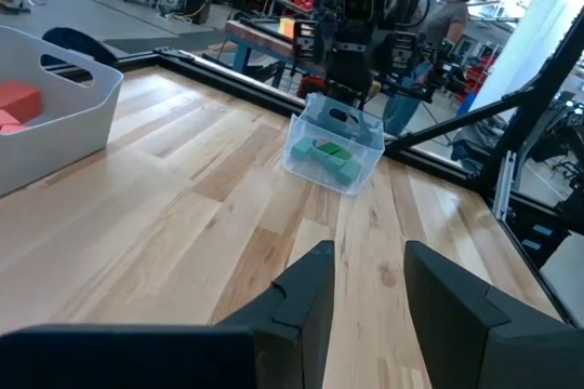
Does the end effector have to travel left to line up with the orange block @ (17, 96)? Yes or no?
yes

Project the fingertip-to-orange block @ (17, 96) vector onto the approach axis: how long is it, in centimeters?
26.4 cm

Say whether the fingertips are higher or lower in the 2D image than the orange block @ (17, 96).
lower

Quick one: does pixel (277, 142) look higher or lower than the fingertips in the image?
higher

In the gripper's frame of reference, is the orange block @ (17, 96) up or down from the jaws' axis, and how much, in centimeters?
up by 3.2 cm

